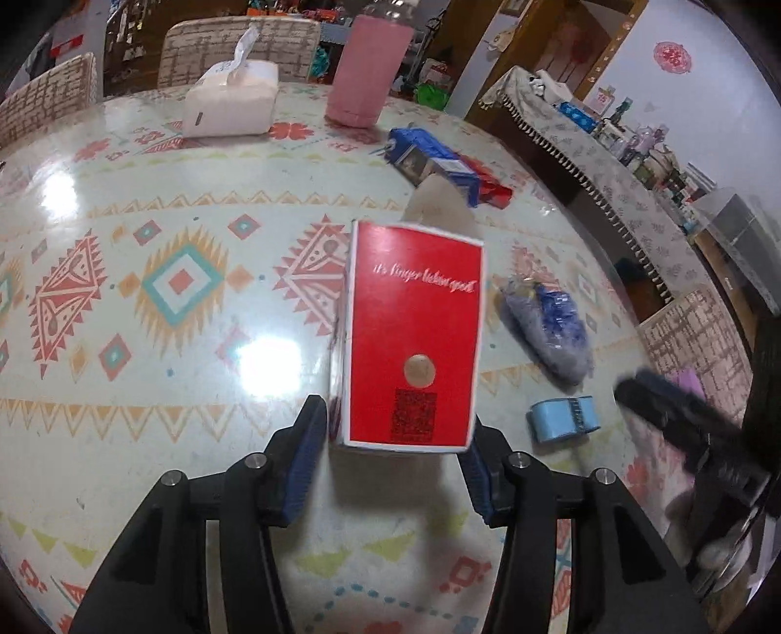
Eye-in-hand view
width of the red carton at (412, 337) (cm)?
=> 4.0 cm
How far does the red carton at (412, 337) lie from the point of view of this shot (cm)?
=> 8.1 cm
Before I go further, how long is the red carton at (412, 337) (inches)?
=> 2.6 in
